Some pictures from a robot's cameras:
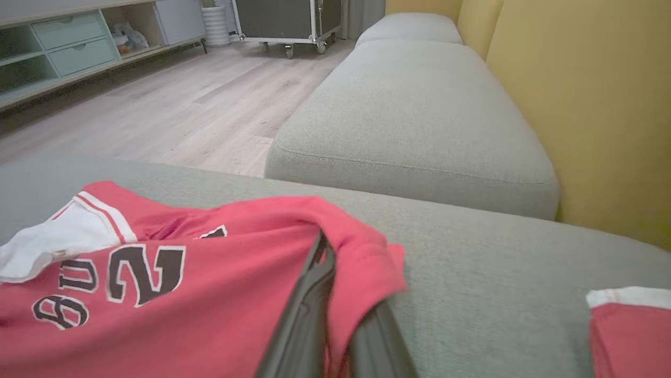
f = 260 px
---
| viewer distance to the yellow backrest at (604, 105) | 16.0 inches. |
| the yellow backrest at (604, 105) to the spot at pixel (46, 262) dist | 28.6 inches. |
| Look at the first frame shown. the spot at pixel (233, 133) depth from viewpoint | 50.6 inches. |
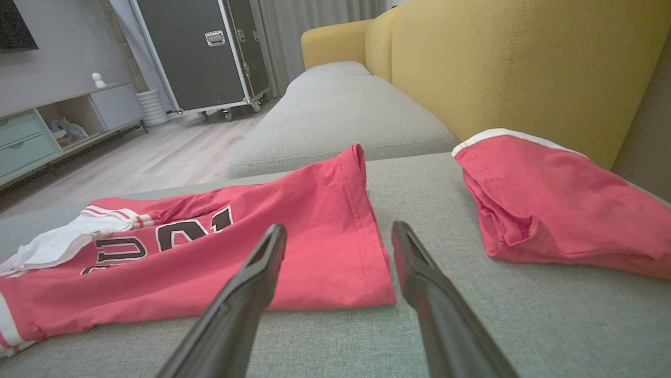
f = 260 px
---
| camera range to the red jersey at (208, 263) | 8.4 inches. |
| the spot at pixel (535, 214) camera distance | 7.7 inches. |
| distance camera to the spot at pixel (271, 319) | 6.8 inches. |
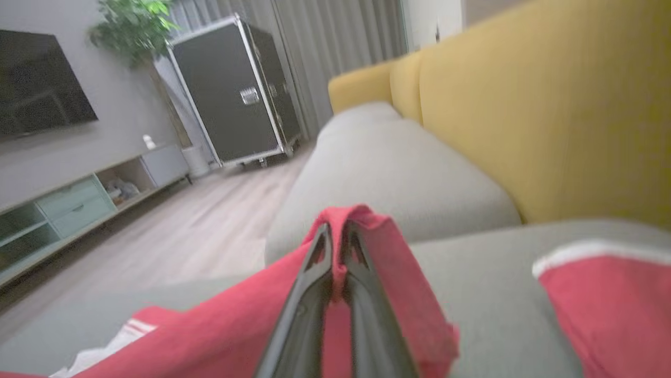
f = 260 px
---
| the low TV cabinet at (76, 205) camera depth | 67.7 inches. |
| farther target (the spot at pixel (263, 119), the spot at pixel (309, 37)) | The spot at pixel (309, 37). |
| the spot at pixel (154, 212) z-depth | 88.3 inches. |
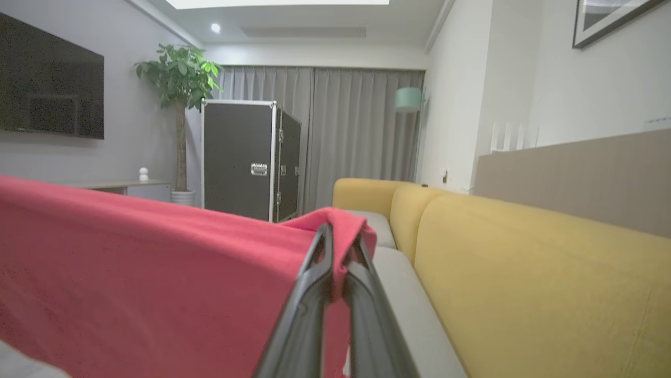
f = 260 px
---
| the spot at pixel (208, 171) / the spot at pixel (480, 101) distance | 90.1 inches. |
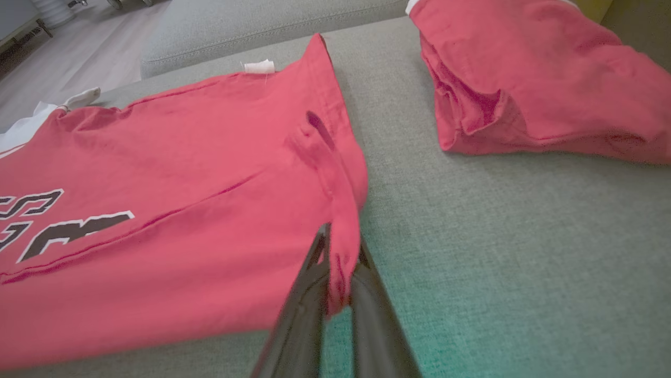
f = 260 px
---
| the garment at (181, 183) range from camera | 6.7 inches. |
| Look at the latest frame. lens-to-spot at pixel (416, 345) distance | 4.2 inches. |
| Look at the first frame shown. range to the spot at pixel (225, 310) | 6.3 inches. |
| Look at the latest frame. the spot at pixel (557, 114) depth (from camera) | 5.5 inches. |
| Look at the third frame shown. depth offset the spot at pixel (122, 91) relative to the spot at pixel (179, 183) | -18.8 inches. |
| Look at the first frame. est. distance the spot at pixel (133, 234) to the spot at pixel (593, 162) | 25.0 inches. |
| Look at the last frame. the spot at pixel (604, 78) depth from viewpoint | 6.2 inches. |
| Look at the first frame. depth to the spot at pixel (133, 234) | 9.3 inches. |
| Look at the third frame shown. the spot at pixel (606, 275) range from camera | 7.4 inches. |
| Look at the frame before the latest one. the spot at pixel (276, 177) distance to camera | 98.4 inches. |
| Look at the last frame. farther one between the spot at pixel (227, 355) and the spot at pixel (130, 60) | The spot at pixel (130, 60). |
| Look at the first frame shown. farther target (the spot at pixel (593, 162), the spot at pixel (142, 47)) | The spot at pixel (142, 47). |
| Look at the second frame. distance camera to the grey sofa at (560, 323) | 5.9 inches. |
